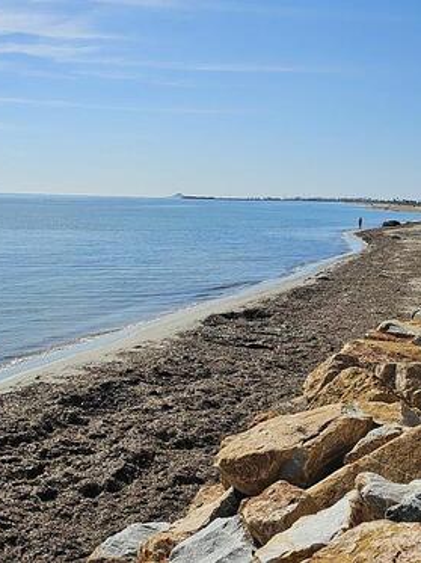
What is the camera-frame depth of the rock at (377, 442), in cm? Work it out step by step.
Opposite edges: (343, 463), (403, 428)
Actual size parallel to the image plane ≈ 43.7 cm
Apparent size = √((403 - 343)² + (463 - 428)²) = 69 px
Focal length ≈ 850 px
Distance = focal length · actual size / apparent size = 850 · 43.7 / 69 = 538.3 cm
